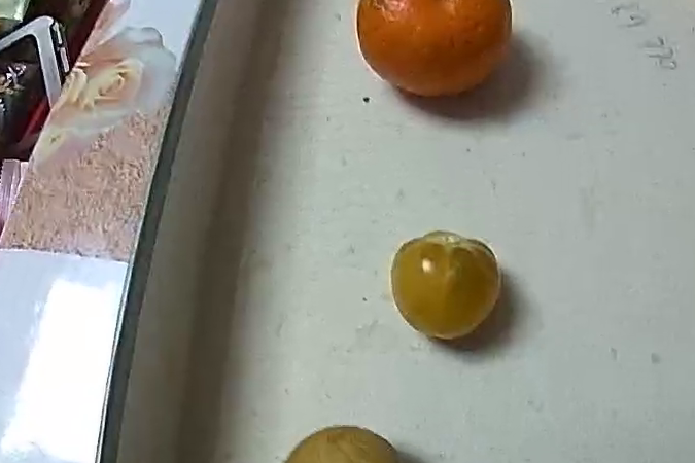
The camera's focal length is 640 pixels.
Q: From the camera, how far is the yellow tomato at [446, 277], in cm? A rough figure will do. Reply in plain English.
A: The range from the camera to the yellow tomato at [446, 277] is 12 cm.
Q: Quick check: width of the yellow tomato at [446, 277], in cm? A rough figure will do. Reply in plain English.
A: A grasp on the yellow tomato at [446, 277] requires a jaw opening of about 2 cm.
